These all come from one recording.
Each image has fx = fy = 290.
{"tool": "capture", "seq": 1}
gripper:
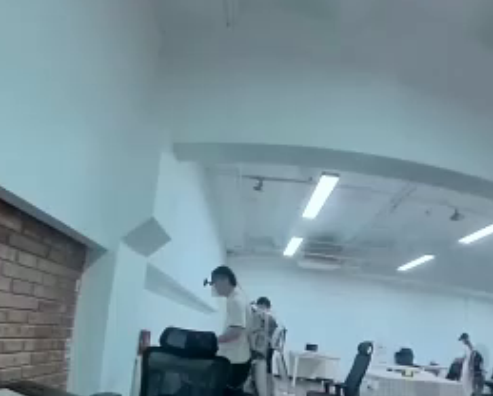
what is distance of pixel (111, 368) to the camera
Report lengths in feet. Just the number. 3.9
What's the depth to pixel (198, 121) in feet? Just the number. 5.9
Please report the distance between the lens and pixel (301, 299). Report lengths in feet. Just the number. 16.8
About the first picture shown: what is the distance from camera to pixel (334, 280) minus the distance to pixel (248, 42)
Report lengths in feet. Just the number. 10.5
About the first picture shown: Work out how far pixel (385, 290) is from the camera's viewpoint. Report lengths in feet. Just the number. 17.1
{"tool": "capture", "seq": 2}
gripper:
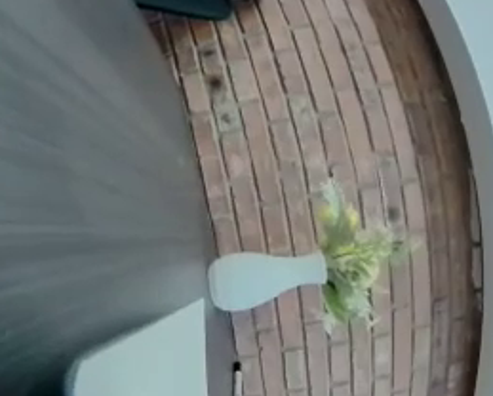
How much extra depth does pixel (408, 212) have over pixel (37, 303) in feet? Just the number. 2.1
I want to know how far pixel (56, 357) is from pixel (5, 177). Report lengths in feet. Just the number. 0.2
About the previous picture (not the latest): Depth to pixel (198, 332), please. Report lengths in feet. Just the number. 5.1
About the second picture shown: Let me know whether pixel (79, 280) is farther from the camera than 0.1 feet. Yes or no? Yes
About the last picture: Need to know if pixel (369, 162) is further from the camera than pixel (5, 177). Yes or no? Yes
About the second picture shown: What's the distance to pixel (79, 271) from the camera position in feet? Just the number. 0.4
